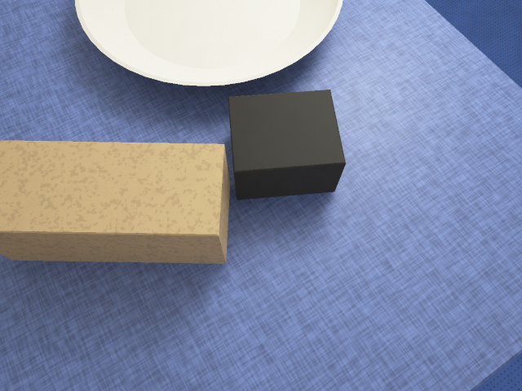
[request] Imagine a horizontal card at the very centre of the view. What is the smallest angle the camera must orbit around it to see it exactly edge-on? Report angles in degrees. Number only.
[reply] 65
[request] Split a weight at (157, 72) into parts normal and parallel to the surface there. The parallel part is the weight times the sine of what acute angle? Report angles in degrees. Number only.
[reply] 36
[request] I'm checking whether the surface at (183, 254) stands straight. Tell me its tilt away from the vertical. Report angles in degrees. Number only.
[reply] 0
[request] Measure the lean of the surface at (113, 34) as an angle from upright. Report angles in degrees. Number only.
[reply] 59
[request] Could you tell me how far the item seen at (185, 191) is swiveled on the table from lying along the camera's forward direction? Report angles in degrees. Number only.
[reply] 90
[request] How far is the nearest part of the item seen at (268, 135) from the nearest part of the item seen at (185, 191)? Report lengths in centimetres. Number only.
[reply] 0.4
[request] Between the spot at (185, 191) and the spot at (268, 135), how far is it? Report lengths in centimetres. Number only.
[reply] 7.3
